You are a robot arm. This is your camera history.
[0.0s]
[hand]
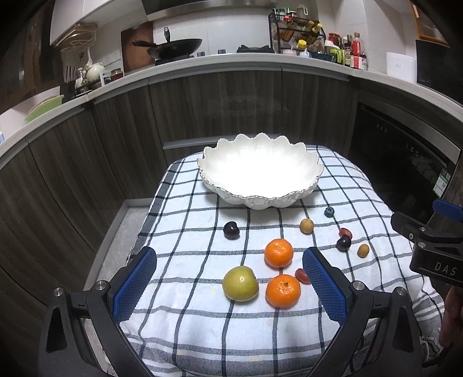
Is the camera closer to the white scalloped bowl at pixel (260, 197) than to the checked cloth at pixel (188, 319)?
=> No
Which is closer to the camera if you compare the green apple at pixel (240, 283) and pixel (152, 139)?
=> The green apple at pixel (240, 283)
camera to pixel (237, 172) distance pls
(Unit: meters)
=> 0.457 m
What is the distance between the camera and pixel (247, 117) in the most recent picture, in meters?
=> 0.747 m
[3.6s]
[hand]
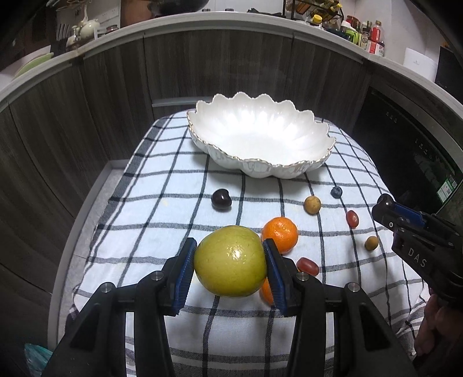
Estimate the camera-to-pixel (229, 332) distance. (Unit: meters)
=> 0.144 m
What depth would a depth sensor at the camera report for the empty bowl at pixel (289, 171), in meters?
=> 0.239 m
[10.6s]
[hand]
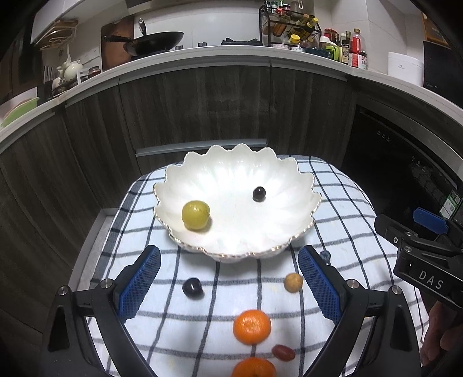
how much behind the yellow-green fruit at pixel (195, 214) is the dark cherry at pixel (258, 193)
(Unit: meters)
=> 0.067 m
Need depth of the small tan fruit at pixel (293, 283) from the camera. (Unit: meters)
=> 0.205 m
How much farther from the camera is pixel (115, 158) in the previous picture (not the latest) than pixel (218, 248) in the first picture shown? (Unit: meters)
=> 0.623 m
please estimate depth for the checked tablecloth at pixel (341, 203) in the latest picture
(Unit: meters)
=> 0.336 m
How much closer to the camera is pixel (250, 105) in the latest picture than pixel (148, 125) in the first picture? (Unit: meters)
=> 0.138 m
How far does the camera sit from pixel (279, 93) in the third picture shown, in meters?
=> 0.580 m
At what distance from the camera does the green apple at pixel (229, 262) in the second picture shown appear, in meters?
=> 0.090 m
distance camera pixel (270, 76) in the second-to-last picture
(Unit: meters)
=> 0.595 m
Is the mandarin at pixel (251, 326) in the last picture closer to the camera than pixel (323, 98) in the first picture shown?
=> Yes
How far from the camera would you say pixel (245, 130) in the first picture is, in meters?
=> 0.785 m
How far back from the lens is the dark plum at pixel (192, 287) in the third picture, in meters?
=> 0.205 m
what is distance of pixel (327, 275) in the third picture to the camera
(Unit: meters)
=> 0.075 m
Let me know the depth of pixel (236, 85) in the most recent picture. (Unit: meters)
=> 0.559 m
